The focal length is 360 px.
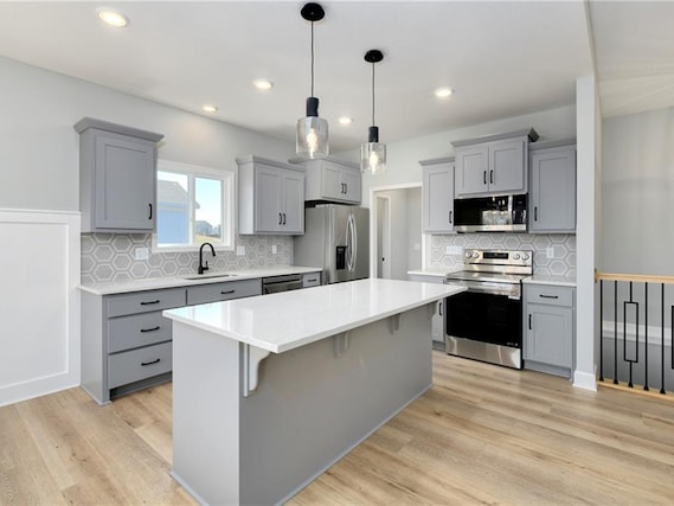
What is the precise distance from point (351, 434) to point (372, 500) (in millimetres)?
462

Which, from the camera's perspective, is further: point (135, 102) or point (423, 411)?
point (135, 102)

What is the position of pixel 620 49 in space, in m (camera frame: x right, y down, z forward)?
(2.14, -1.54, 2.74)

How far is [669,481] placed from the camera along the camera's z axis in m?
1.92

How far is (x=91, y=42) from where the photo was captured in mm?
2511

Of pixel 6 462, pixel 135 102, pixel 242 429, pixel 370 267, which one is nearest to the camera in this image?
pixel 242 429

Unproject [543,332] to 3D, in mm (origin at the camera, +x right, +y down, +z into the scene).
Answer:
(1951, 752, 3430)

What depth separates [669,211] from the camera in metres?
3.86

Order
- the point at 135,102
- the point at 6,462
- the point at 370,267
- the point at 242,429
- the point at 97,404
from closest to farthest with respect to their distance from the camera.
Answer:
the point at 242,429
the point at 6,462
the point at 97,404
the point at 135,102
the point at 370,267

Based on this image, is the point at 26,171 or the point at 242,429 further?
the point at 26,171

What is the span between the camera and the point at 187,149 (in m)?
3.89

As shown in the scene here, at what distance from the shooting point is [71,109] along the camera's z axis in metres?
3.06

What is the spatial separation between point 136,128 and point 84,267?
1.33 meters

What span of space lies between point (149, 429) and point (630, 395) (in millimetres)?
3698

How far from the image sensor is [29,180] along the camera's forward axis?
2844 millimetres

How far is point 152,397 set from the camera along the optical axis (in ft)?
9.46

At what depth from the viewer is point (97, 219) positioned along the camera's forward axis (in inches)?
117

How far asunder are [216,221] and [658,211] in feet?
16.1

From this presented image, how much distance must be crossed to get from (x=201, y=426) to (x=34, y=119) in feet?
9.38

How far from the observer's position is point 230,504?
160 cm

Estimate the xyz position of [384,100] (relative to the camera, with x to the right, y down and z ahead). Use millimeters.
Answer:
(465, -1505, 3547)

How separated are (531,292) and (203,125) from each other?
3.87m

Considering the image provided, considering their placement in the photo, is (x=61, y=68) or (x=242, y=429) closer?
(x=242, y=429)
